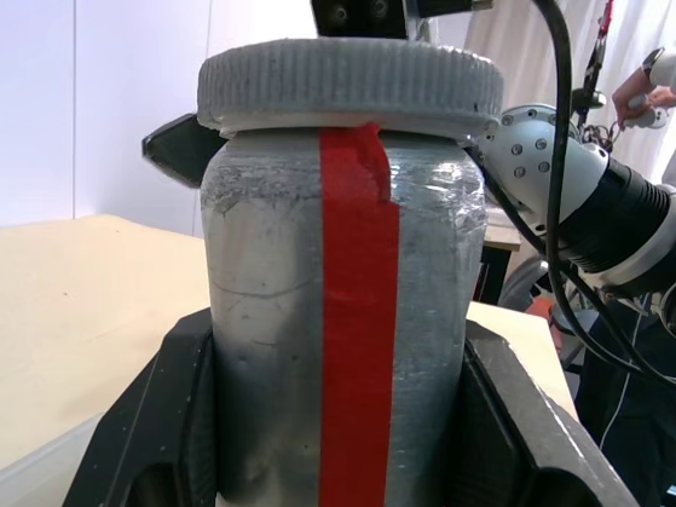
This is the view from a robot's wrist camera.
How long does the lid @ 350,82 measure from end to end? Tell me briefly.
At full length, the lid @ 350,82 measures close to 4.5 centimetres.
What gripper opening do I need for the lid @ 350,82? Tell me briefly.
The breadth of the lid @ 350,82 is about 1.1 centimetres.
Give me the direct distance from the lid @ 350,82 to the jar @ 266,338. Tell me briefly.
As the crow flies, the lid @ 350,82 to the jar @ 266,338 is 3.6 centimetres.
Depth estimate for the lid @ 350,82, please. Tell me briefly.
Seen from the camera, the lid @ 350,82 lies at a depth of 6.1 centimetres.
